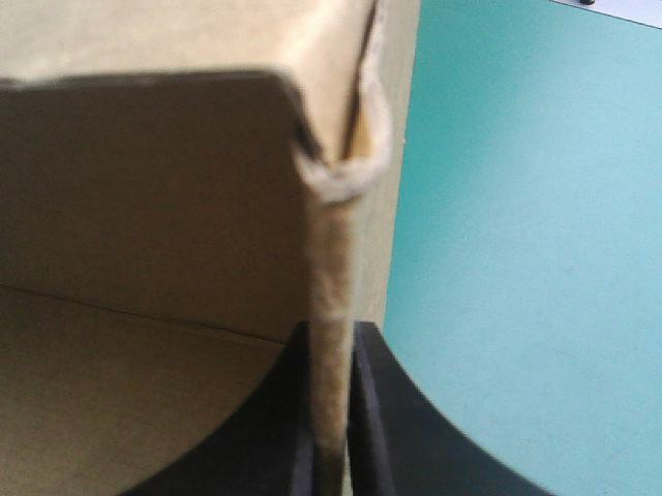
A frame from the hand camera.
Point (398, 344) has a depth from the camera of 24.6 cm.
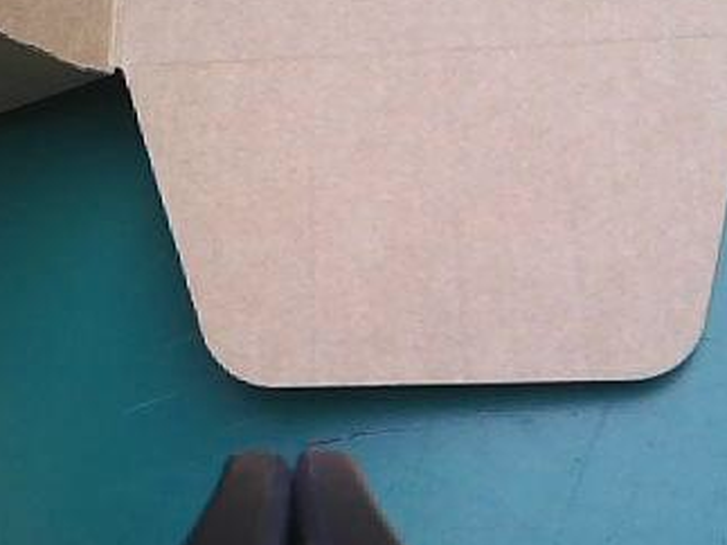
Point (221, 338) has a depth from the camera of 30.3 cm.
